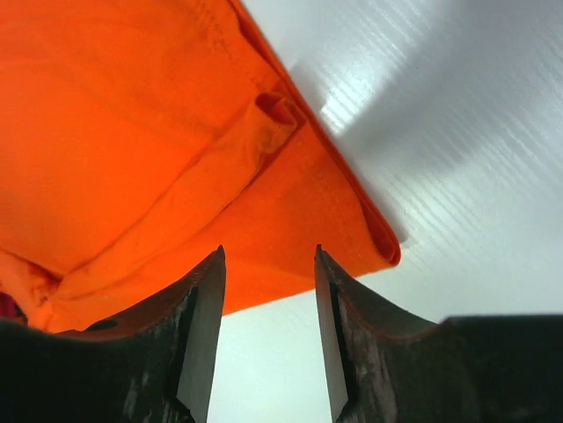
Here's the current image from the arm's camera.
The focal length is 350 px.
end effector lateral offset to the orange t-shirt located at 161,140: 7.4 centimeters to the left
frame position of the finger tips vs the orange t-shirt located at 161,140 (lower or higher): lower
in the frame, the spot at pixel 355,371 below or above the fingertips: below
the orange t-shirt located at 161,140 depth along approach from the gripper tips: 10.2 centimeters
